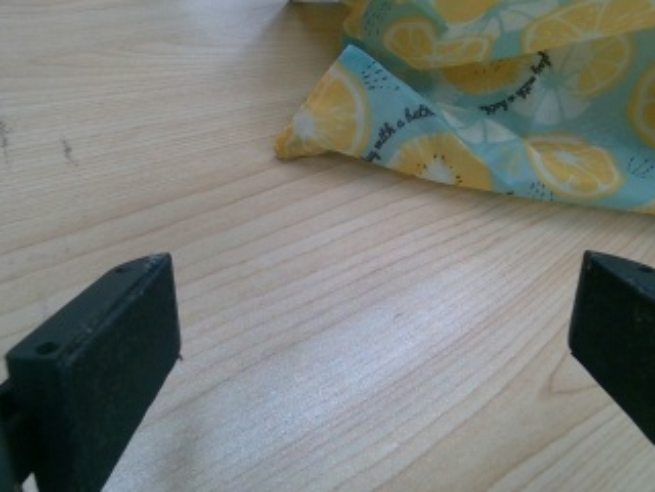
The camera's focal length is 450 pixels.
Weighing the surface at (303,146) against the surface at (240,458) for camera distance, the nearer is the surface at (240,458).
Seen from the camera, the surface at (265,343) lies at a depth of fifteen centimetres.
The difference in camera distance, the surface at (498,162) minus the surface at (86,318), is thirteen centimetres.
